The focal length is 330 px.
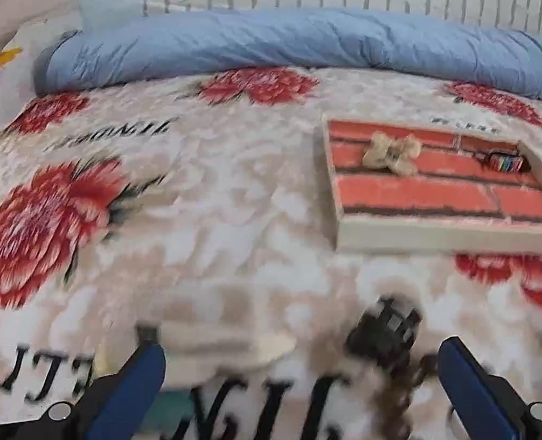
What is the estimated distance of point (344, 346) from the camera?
0.691ft

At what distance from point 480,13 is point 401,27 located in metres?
0.599

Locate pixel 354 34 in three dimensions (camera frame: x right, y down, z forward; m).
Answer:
(0.197, -0.470, 0.722)

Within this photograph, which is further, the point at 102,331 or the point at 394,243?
the point at 394,243

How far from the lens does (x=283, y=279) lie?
0.257 meters

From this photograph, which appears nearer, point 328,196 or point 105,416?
point 105,416

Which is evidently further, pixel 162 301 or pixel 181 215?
pixel 181 215

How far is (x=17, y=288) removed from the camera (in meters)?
0.257

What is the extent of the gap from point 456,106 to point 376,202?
0.428 meters

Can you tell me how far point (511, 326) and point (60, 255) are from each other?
0.420m

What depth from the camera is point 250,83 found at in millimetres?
668

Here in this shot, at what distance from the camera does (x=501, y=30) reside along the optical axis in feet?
2.567

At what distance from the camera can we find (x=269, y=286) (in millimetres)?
251

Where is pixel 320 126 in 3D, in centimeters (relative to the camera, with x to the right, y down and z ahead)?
(7.1, -14.1, 48.1)

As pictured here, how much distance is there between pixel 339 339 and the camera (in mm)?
216

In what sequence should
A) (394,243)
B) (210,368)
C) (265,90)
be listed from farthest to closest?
1. (265,90)
2. (394,243)
3. (210,368)

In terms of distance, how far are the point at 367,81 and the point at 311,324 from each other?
0.630 meters

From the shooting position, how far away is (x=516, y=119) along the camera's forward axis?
1.800 feet

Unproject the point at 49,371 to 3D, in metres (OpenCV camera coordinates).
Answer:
(-0.174, 0.110, 0.194)

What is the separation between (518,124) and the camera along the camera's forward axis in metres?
0.519

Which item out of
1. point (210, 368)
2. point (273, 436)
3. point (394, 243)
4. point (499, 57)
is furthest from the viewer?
point (499, 57)

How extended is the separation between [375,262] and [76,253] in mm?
282

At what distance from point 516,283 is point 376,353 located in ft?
0.556
